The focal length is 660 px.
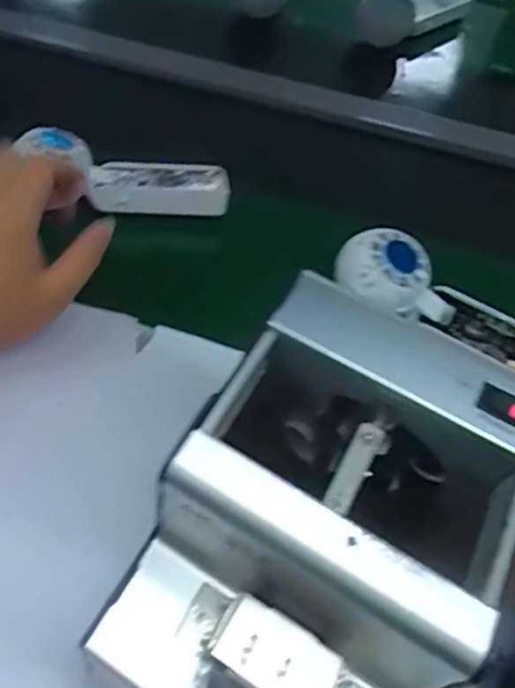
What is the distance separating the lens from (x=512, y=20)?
0.938 meters

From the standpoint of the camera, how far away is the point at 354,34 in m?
0.731

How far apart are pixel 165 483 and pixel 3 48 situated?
661mm

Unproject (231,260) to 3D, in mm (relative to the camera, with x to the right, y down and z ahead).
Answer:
(-24, -75, 576)

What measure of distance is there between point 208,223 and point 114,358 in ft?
0.525

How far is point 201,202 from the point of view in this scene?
52.1 cm

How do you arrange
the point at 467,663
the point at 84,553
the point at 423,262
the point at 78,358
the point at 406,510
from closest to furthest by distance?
the point at 467,663, the point at 406,510, the point at 84,553, the point at 78,358, the point at 423,262

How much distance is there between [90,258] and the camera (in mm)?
404

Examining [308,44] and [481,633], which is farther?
[308,44]

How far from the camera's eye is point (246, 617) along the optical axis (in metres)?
0.268

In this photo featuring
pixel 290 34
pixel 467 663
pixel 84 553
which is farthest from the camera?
pixel 290 34

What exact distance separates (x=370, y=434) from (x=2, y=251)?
0.232m

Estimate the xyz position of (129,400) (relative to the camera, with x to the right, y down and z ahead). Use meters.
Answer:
(-0.085, 0.036, 0.430)

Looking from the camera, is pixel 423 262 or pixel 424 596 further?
pixel 423 262

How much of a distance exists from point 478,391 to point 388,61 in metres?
0.598

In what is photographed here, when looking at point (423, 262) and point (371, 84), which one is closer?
point (423, 262)

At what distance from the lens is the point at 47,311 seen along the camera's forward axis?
399 millimetres

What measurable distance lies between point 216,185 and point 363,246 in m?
0.138

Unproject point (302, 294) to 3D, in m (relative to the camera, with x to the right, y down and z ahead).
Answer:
(0.020, -0.024, 0.302)

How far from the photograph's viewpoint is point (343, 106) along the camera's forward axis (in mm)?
703

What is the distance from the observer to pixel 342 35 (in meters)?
0.739

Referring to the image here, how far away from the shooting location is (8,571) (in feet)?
1.230

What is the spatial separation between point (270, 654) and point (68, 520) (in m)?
0.178
